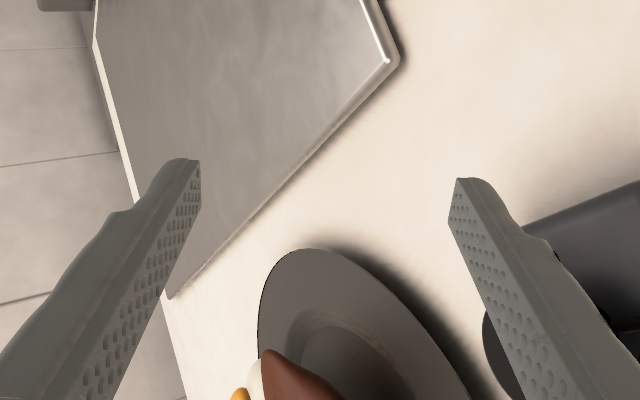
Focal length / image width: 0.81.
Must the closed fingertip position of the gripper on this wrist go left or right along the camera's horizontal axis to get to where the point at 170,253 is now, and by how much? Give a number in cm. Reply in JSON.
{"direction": "left", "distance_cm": 4.0}

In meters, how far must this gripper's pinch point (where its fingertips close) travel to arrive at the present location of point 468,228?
0.046

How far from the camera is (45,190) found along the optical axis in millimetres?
1173

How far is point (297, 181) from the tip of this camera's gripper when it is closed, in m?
0.288

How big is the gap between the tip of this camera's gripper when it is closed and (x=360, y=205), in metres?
0.212

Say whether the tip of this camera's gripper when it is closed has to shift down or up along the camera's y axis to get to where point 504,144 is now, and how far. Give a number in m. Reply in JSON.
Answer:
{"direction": "up", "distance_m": 0.025}

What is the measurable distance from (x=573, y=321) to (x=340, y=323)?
32.9cm

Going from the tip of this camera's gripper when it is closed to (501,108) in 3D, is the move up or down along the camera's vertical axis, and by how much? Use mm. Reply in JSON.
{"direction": "up", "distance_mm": 43}

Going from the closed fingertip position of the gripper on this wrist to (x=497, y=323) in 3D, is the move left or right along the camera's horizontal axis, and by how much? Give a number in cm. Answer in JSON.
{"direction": "right", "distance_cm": 3.9}

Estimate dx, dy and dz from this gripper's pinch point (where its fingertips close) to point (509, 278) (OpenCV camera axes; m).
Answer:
(0.041, 0.020, -0.050)

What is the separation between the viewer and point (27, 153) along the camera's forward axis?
118.5 cm

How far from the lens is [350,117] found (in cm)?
36.8

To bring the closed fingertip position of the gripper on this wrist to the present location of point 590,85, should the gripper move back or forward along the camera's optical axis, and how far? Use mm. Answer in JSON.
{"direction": "forward", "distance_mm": 48}

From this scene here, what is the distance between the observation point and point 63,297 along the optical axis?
9.8 centimetres

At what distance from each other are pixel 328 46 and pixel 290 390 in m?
0.242

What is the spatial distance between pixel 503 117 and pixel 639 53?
0.224 ft

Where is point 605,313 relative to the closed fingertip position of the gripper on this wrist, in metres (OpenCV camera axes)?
(0.099, 0.043, 0.016)

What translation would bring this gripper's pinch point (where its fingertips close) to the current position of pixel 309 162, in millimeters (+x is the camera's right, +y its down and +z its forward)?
(-11, -28, 262)

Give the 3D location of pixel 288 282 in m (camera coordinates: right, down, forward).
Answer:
(-0.029, 0.075, 0.470)

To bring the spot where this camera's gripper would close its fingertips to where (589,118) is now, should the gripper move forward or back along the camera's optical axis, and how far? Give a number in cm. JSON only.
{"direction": "forward", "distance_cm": 5.1}
